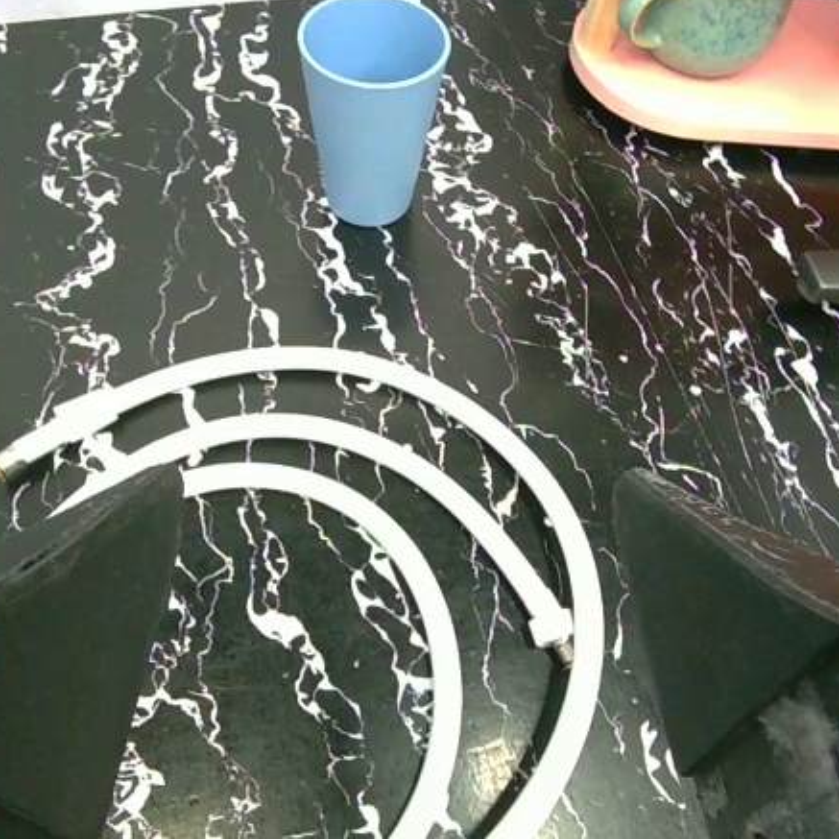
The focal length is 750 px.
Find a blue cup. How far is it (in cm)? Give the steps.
Pixel: (373, 47)
Opposite edges: (311, 118), (436, 98)
Span in pixels = √((436 − 311)² + (118 − 98)²) = 127 px
Actual span ≈ 7.6 cm
Depth = focal length × actual span / span in pixels = 750 × 7.6 / 127 = 44.9 cm
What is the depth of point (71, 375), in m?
0.447
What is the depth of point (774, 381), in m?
0.481
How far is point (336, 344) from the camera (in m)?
0.472
